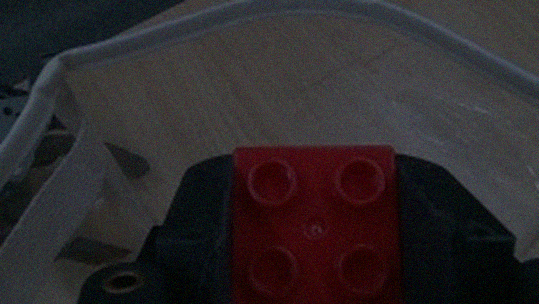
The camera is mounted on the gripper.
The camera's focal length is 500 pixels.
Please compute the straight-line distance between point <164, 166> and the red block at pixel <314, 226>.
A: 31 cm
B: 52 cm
A
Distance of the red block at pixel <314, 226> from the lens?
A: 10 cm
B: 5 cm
A
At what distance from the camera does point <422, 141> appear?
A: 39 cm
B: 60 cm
A
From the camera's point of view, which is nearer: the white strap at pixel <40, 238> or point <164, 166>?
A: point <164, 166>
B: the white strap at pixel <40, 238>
B
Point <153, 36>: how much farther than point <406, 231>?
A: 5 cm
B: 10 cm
B
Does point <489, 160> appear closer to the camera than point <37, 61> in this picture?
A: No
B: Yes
B
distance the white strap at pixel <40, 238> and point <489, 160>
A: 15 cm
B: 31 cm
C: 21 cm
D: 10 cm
B
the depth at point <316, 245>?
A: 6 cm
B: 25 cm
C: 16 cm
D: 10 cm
D
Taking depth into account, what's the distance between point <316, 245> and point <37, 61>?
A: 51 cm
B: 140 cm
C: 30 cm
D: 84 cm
B
